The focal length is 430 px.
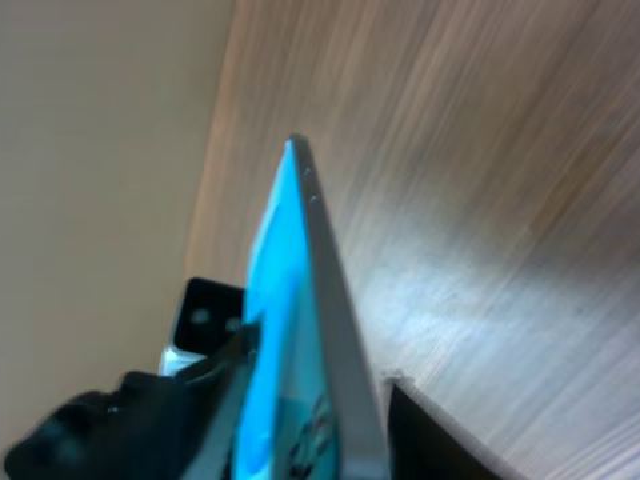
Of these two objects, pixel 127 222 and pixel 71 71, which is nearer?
pixel 71 71

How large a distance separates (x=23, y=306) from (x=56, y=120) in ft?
0.772

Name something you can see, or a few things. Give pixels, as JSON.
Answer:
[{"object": "phone", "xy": [310, 294]}]

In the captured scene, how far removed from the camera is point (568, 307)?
0.343m

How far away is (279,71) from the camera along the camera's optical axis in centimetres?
45.9

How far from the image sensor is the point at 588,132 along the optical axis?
307 millimetres

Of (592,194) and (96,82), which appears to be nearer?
(592,194)

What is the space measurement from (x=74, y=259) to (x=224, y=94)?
0.901ft

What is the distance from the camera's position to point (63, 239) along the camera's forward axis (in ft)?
1.571

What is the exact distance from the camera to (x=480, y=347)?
0.396 meters

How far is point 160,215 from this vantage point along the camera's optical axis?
574 mm

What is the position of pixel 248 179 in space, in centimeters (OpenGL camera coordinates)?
(-8.9, 7.5, -53.1)

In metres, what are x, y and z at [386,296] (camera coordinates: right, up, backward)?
(0.065, -0.057, -0.445)

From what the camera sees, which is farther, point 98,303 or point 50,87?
point 98,303

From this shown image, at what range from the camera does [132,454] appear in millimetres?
66

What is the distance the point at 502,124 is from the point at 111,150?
1.278 feet

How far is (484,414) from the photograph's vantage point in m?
0.409

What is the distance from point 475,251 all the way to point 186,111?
36.1cm
